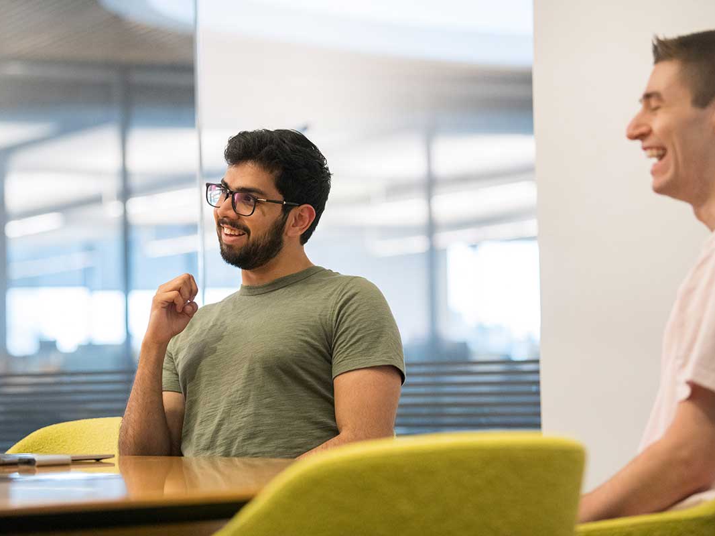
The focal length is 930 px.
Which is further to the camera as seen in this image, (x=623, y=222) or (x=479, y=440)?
(x=623, y=222)

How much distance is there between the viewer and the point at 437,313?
582 centimetres

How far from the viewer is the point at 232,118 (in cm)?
601

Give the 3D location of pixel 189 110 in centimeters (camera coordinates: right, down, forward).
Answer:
(-111, -105, 616)

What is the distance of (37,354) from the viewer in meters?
5.92

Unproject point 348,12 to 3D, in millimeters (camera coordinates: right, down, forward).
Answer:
(-57, -1668, 6051)

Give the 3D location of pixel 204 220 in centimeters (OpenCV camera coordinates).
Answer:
(-102, -31, 615)

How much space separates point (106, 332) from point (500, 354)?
2.52 metres

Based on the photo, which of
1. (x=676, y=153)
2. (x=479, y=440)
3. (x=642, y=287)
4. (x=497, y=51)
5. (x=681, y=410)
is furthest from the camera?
(x=497, y=51)

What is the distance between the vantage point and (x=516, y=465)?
107cm

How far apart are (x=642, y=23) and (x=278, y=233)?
1433 millimetres

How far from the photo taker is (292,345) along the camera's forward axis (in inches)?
92.9

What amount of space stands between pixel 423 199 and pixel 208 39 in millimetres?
1763

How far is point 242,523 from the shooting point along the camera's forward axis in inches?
42.7

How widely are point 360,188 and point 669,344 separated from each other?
4.03 m

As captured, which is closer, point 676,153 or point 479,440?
point 479,440

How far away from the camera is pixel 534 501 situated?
3.61ft

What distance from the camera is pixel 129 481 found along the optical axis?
1507 millimetres

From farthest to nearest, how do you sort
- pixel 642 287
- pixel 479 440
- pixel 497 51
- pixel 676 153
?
pixel 497 51 > pixel 642 287 > pixel 676 153 > pixel 479 440

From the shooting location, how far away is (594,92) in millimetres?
3190

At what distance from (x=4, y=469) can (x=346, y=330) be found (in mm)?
884

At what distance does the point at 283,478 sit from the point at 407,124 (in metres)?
5.05
